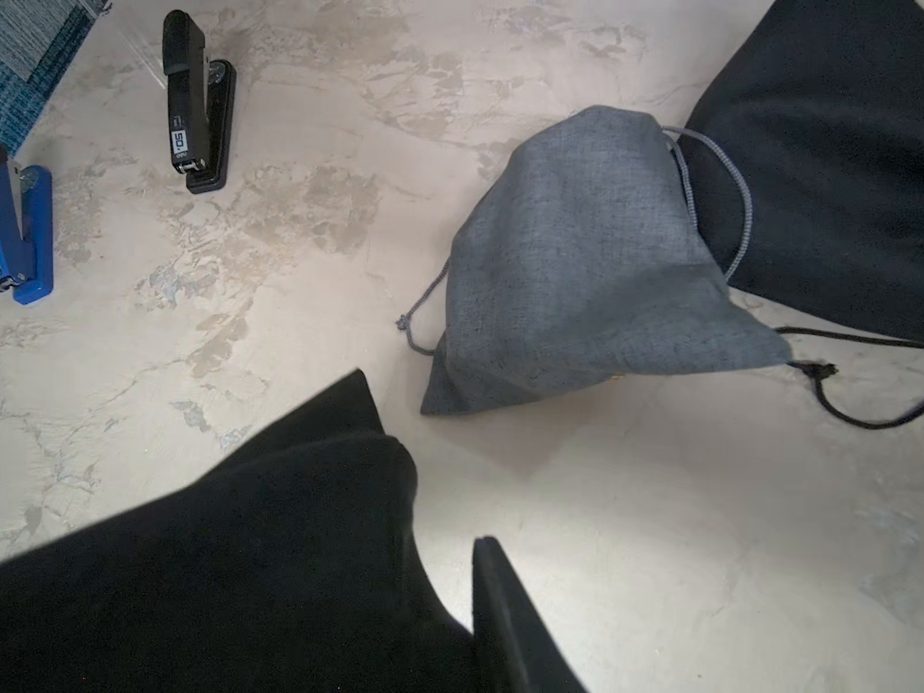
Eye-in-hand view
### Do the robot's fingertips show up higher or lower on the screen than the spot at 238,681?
Higher.

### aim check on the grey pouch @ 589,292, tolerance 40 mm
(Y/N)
N

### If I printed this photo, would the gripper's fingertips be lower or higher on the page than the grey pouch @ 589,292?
Lower.

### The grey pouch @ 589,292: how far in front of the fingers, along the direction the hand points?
Roughly 6.1 in.

